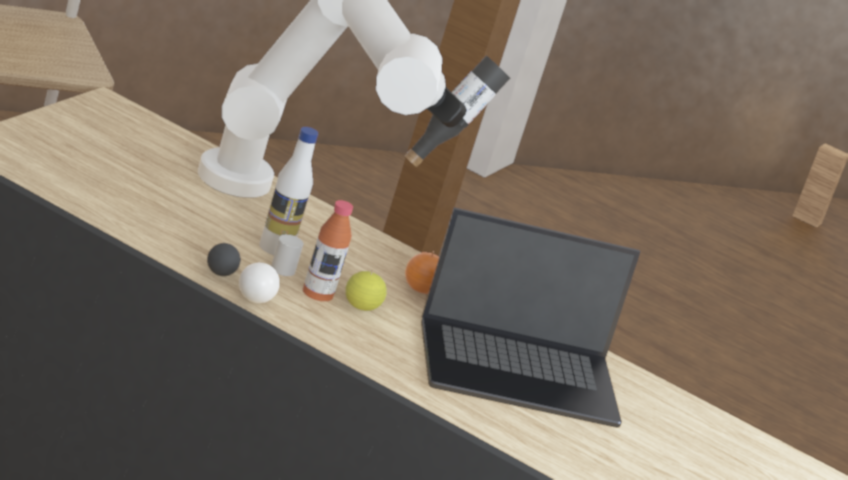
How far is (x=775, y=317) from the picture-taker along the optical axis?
673.3 cm

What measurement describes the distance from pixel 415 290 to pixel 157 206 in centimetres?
47.5

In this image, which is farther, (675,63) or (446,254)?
(675,63)

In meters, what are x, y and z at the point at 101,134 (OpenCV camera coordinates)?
(-0.591, -0.193, 4.338)

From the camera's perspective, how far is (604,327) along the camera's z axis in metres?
4.066

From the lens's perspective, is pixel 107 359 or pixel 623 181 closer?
pixel 107 359

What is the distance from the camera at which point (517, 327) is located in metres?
4.052

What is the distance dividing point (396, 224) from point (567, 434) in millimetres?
2109

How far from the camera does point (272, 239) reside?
13.424ft

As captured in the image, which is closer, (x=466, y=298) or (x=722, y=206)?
(x=466, y=298)

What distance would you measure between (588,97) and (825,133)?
87.4 cm

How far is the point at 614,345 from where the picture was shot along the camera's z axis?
20.636 feet

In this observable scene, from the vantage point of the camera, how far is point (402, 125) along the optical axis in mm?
6976

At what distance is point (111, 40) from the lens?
6514 millimetres

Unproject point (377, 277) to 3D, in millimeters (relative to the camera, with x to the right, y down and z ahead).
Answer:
(-79, 63, 3996)

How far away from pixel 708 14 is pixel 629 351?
1.340m

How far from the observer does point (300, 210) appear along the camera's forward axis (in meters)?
4.074
